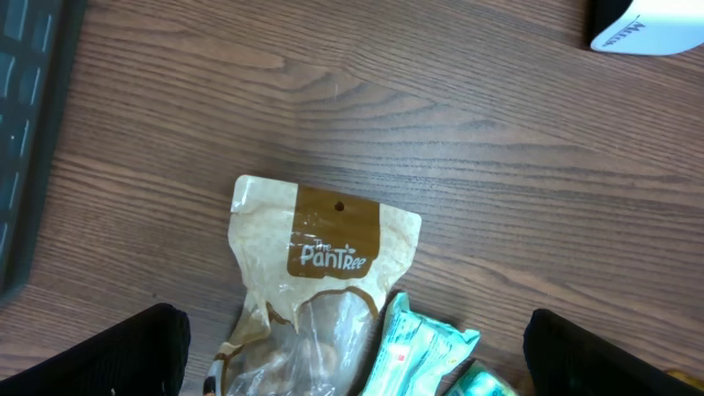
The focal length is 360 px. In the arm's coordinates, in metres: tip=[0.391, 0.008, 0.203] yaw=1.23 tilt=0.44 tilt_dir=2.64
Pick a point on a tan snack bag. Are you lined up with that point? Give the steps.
Tan snack bag: at (325, 248)
Going straight down, the gripper lands at: (334, 242)
Error right in the picture ≈ -0.007 m
Error up in the picture ≈ -0.004 m
Picture right, in the arm's axes = (cos(yaw), sin(yaw)) = (cos(1.23), sin(1.23)) = (0.334, 0.942)
Picture up, in the arm's axes = (-sin(yaw), cos(yaw)) = (-0.942, 0.334)
Move = error right × picture right + error up × picture up = -0.007 × (0.334, 0.942) + (-0.004) × (-0.942, 0.334) = (0.001, -0.008) m
Goal = tip + move = (0.391, 0.008) + (0.001, -0.008) = (0.392, 0.000) m
Length of the move = √(0.001² + (-0.008)²) = 0.008 m
Lined up (within 0.02 m)? 0.008 < 0.02, so yes
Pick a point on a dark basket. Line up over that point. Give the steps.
Dark basket: at (28, 132)
Going straight down, the gripper lands at: (334, 242)
Error right in the picture ≈ -0.216 m
Error up in the picture ≈ 0.076 m
Picture right, in the arm's axes = (cos(yaw), sin(yaw)) = (cos(1.23), sin(1.23)) = (0.334, 0.942)
Picture up, in the arm's axes = (-sin(yaw), cos(yaw)) = (-0.942, 0.334)
Move = error right × picture right + error up × picture up = -0.216 × (0.334, 0.942) + 0.076 × (-0.942, 0.334) = (-0.144, -0.178) m
Goal = tip + move = (0.391, 0.008) + (-0.144, -0.178) = (0.247, -0.170) m
Length of the move = √((-0.144)² + (-0.178)²) = 0.229 m
Lined up before moving (within 0.02 m)? 0.229 ≥ 0.02, so no
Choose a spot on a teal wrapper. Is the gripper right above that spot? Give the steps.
Teal wrapper: at (424, 352)
Going straight down, the gripper lands at: (334, 242)
Error right in the picture ≈ 0.071 m
Error up in the picture ≈ -0.089 m
Picture right, in the arm's axes = (cos(yaw), sin(yaw)) = (cos(1.23), sin(1.23)) = (0.334, 0.942)
Picture up, in the arm's axes = (-sin(yaw), cos(yaw)) = (-0.942, 0.334)
Move = error right × picture right + error up × picture up = 0.071 × (0.334, 0.942) + (-0.089) × (-0.942, 0.334) = (0.108, 0.037) m
Goal = tip + move = (0.391, 0.008) + (0.108, 0.037) = (0.499, 0.045) m
Length of the move = √(0.108² + 0.037²) = 0.114 m
Lined up (within 0.02 m)? 0.114 ≥ 0.02, so no
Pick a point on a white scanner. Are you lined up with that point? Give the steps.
White scanner: at (649, 28)
Going straight down, the gripper lands at: (334, 242)
Error right in the picture ≈ 0.241 m
Error up in the picture ≈ 0.164 m
Picture right, in the arm's axes = (cos(yaw), sin(yaw)) = (cos(1.23), sin(1.23)) = (0.334, 0.942)
Picture up, in the arm's axes = (-sin(yaw), cos(yaw)) = (-0.942, 0.334)
Move = error right × picture right + error up × picture up = 0.241 × (0.334, 0.942) + 0.164 × (-0.942, 0.334) = (-0.074, 0.282) m
Goal = tip + move = (0.391, 0.008) + (-0.074, 0.282) = (0.317, 0.290) m
Length of the move = √((-0.074)² + 0.282²) = 0.292 m
Lined up (within 0.02 m)? 0.292 ≥ 0.02, so no
